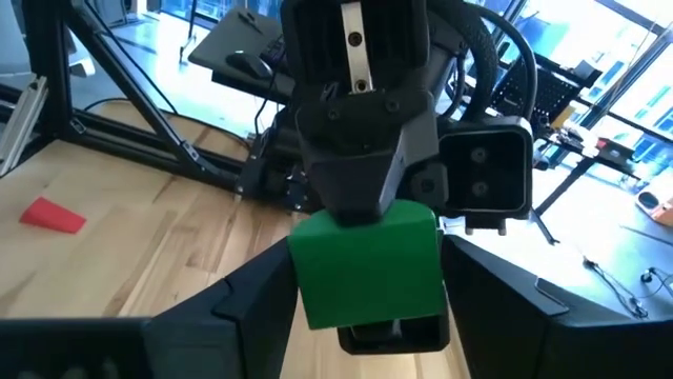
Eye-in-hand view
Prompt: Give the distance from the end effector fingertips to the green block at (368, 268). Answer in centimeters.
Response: Looks like 2 centimeters.

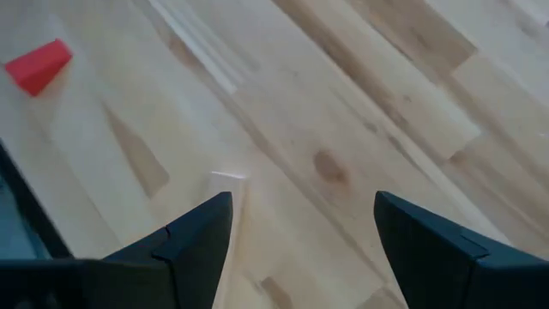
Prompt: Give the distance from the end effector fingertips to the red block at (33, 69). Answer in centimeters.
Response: Looks like 34 centimeters.

